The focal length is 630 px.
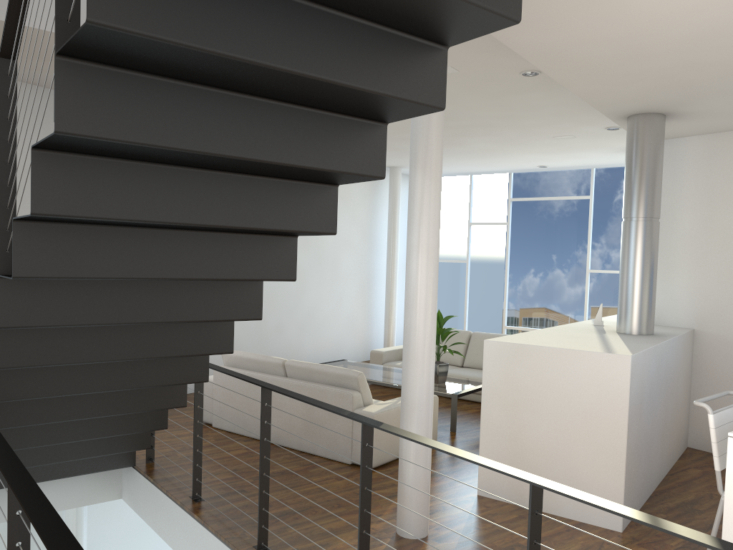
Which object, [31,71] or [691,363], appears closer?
[31,71]

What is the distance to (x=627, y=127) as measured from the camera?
13.1 feet

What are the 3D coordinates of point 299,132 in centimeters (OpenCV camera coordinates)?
(-18, -43, 173)

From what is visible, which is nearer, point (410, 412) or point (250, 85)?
point (250, 85)

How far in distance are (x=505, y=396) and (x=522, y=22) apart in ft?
5.95

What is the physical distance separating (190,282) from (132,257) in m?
0.39

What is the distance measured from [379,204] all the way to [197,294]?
579 cm

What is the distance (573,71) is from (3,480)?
3562mm

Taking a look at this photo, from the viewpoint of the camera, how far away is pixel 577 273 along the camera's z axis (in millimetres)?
7519

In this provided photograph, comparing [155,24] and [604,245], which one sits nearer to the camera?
[155,24]

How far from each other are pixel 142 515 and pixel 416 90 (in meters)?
3.03

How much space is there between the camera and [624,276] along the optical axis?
3.96m

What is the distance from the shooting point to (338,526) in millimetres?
2975

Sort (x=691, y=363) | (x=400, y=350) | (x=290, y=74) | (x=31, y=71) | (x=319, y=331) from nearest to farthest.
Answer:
(x=290, y=74) < (x=31, y=71) < (x=691, y=363) < (x=400, y=350) < (x=319, y=331)

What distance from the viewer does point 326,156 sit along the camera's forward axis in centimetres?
179

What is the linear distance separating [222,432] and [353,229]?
3.63 metres

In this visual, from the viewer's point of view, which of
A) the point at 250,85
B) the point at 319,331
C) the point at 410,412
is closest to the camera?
the point at 250,85

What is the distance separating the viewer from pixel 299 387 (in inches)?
161

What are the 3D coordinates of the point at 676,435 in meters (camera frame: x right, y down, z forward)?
(1.99, 0.92, 4.09)

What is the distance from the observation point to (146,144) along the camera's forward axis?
4.84 ft

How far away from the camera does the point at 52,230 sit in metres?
1.81

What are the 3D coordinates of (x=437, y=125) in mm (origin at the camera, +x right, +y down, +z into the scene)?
(309, -726, 2779)

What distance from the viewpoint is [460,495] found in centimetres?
342
